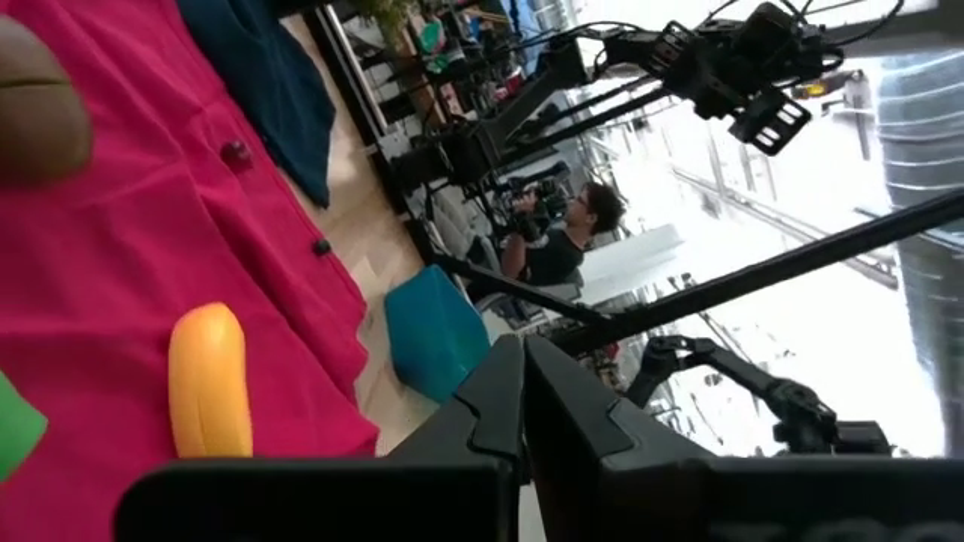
Question: From the wrist camera view, how far is the red cloth @ (172, 232) from the fingertips? Answer in a sentence.
Answer: The Euclidean distance from the gripper fingertips to the red cloth @ (172, 232) is 24.7 centimeters.

Question: From the wrist camera view, how far is the smooth brown egg-shaped toy fruit @ (45, 119) from the fingertips? Answer in a sentence.
Answer: The Euclidean distance from the gripper fingertips to the smooth brown egg-shaped toy fruit @ (45, 119) is 20.5 centimeters.

